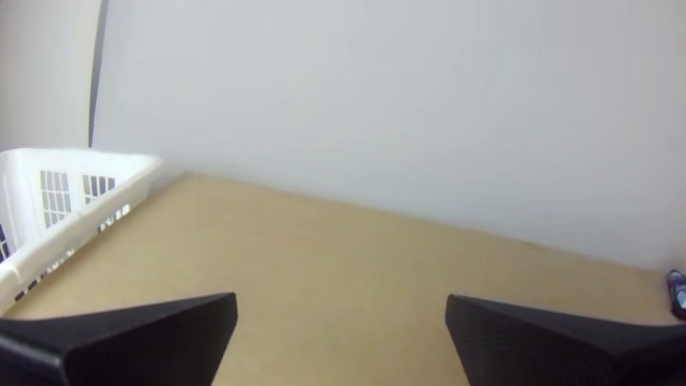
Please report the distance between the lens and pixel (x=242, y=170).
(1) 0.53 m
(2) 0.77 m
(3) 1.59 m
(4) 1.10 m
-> 2
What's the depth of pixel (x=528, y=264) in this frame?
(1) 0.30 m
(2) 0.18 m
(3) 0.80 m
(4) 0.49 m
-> 4
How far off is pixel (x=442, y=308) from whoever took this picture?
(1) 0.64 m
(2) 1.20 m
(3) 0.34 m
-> 3
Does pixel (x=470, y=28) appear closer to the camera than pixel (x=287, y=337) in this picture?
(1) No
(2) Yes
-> 1
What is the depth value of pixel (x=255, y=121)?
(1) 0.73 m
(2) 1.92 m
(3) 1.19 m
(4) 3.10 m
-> 1
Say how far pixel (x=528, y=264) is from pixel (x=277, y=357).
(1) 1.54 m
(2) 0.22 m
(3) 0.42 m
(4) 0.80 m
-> 3
